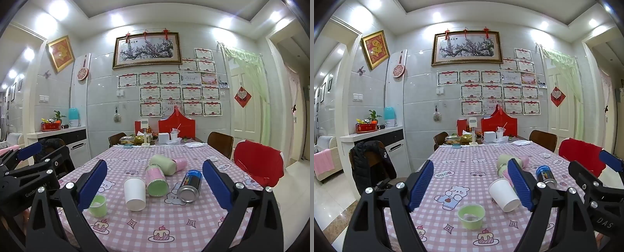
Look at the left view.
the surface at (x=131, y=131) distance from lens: 1528 mm
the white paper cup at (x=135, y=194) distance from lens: 272 mm
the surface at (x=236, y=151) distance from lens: 678 mm
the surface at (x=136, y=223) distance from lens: 215 mm
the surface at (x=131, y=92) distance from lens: 1492 mm
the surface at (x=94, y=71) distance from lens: 1504 mm
